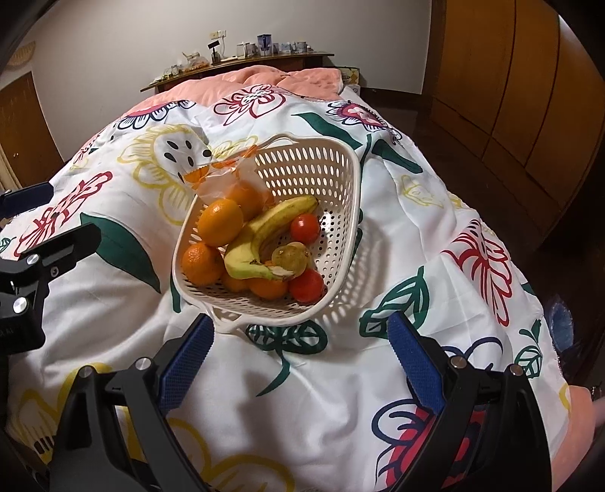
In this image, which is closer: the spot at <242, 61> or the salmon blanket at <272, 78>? The salmon blanket.
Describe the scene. A light plastic basket of fruit, including oranges and bananas, sits on a bed with a white floral cover. Black gripper jaws with blue pads reach in from the bottom of the view. Behind the bed are a cluttered ledge, a pale wall and brown wooden cabinet doors.
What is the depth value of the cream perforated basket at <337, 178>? 0.219 m.
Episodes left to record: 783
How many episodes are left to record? 783 episodes
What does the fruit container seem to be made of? Plastic
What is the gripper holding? The gripper isn't holding anything; its jaws are open above the bed.
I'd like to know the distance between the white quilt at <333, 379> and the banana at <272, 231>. 0.145 m.
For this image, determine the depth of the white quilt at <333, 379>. 0.150 m.
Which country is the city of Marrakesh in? Morocco
